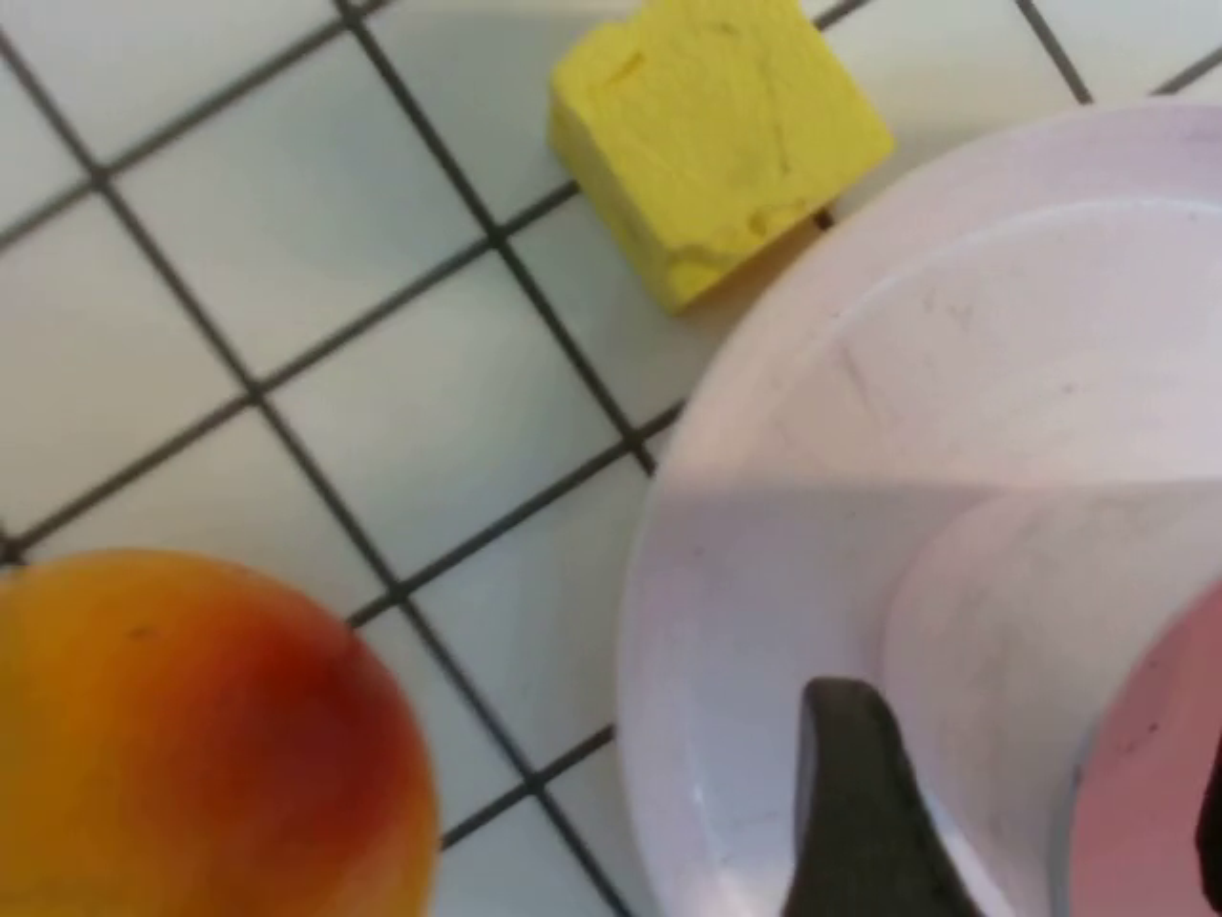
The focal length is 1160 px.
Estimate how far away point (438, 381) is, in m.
0.231
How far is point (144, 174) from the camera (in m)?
0.223
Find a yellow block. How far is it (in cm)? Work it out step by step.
Position in the image: (716, 134)
Endpoints: (592, 203), (824, 39)
Span in pixels = √((824 − 592)² + (203 − 39)²) = 284 px
Actual span ≈ 5.1 cm
Depth = focal length × actual span ÷ span in pixels = 1160 × 5.1 ÷ 284 = 20.8 cm
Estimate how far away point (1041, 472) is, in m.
0.233
